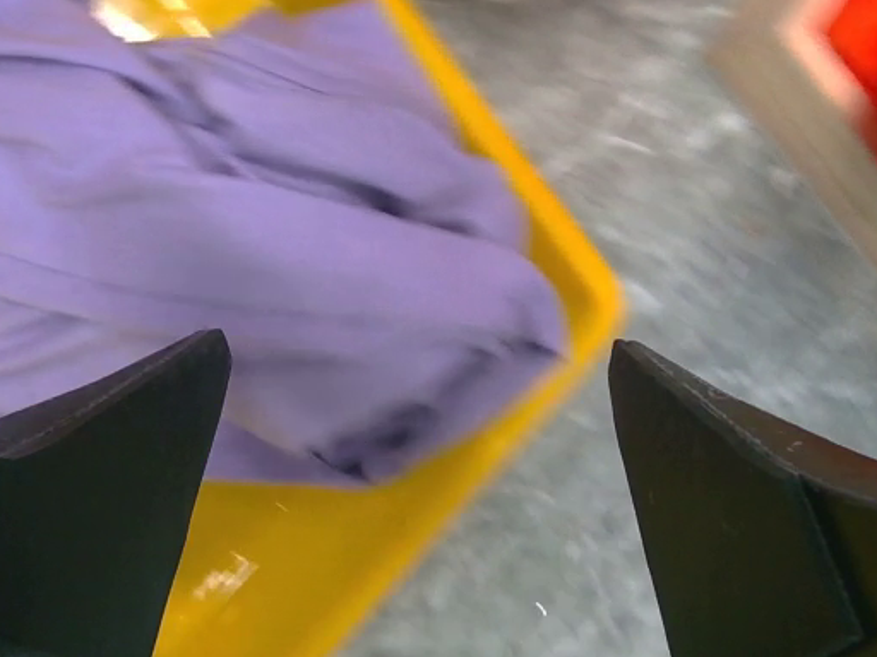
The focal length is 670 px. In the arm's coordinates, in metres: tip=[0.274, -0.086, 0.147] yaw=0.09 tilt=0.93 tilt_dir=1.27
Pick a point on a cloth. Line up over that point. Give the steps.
Cloth: pixel (26, 206)
Going straight down, the gripper lands at: (365, 331)
Offset right in the picture ≈ -0.082 m
Offset up in the picture ≈ 0.034 m
Picture right, in the arm's axes = (cos(yaw), sin(yaw)) = (cos(0.09), sin(0.09)) = (0.996, 0.090)
Picture up, in the arm's axes = (-sin(yaw), cos(yaw)) = (-0.090, 0.996)
Move = offset right * picture right + offset up * picture up = -0.082 * (0.996, 0.090) + 0.034 * (-0.090, 0.996) = (-0.085, 0.026) m
Goal = tip + move = (0.274, -0.086) + (-0.085, 0.026) = (0.189, -0.060) m
Length of the move = sqrt((-0.085)^2 + 0.026^2) = 0.089 m
Lined up before moving (within 0.02 m)? 0.089 >= 0.02, so no
